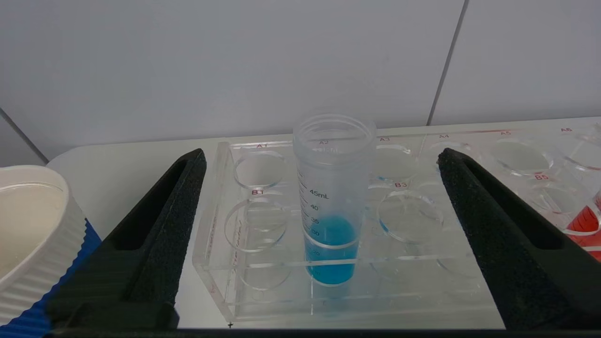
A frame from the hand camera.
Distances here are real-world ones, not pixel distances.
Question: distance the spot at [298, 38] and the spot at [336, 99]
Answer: The distance is about 70 millimetres.

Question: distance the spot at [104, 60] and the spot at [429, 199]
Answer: The distance is about 290 millimetres.

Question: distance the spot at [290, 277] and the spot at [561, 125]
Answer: The distance is about 325 millimetres.

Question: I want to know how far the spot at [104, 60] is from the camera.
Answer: Depth: 252 millimetres.

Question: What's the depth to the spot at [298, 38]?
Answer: 245 millimetres.

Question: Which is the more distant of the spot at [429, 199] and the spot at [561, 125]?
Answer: Looks like the spot at [561, 125].

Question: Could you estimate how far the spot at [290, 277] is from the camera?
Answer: That's 197 millimetres.

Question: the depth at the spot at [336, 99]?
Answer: It's 289 millimetres away.

